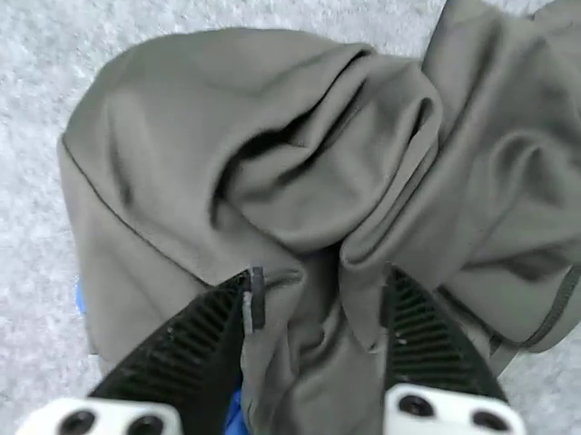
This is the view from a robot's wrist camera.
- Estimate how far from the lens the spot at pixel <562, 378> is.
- Estimated at 0.208 m.
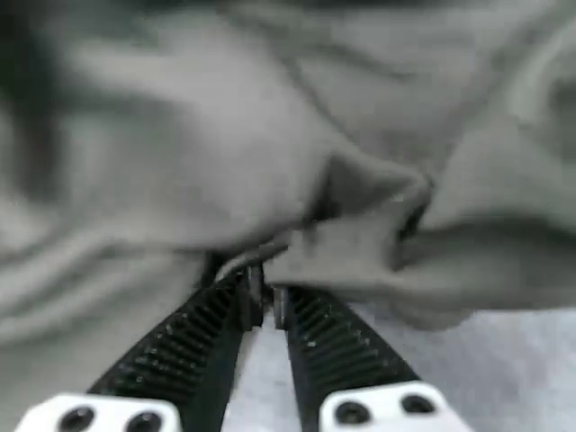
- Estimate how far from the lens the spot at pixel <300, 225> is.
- Estimated at 0.141 m.
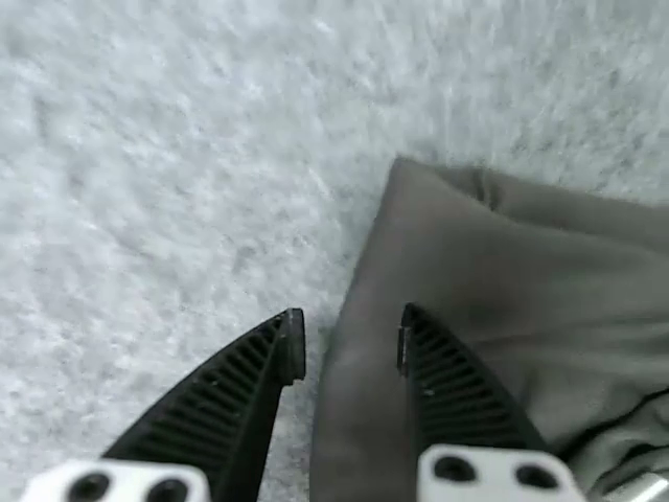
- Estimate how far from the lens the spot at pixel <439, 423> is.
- Estimated at 0.086 m.
